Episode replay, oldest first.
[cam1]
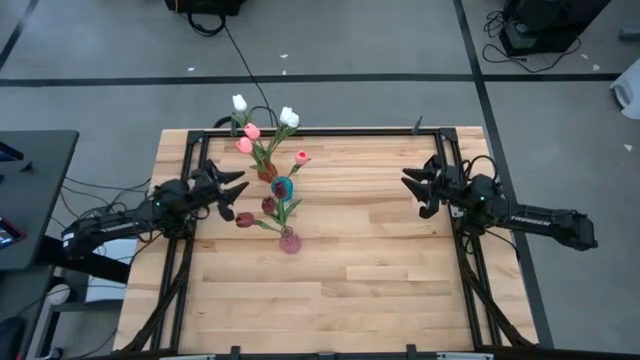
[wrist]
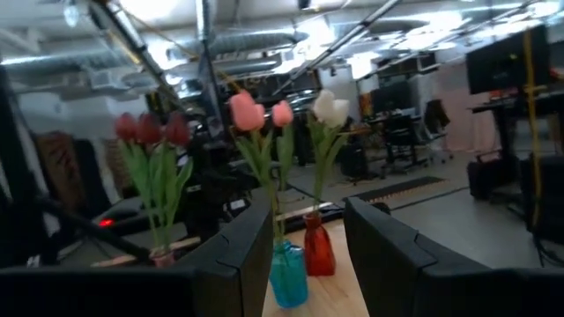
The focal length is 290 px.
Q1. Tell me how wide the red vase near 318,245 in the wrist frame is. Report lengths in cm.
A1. It's about 4.9 centimetres across.

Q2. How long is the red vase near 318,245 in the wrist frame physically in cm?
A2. Around 11.6 centimetres, longest side.

